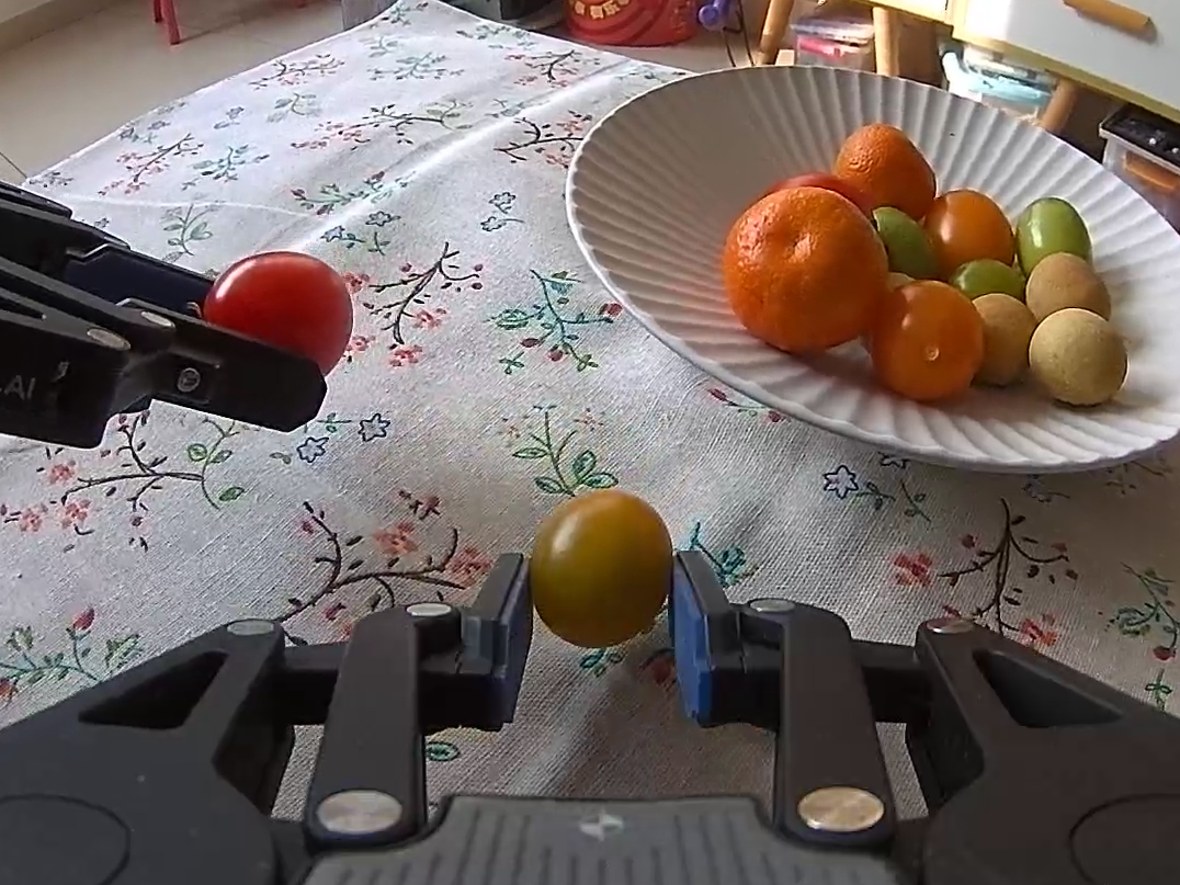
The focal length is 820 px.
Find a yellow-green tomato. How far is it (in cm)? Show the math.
Location: (601, 556)
Edge pixels: (600, 490), (600, 647)
Apparent size = 647 - 490 = 157 px
Physical size: about 2.8 cm
Depth = focal length * physical size / apparent size = 820 * 2.8 / 157 = 14.6 cm
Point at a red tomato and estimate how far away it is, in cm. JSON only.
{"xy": [284, 298], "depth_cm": 17.3}
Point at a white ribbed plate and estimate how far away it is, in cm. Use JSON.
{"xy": [687, 155], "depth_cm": 26.5}
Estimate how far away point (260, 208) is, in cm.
30.1
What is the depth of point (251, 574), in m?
0.181
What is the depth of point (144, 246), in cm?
28.9
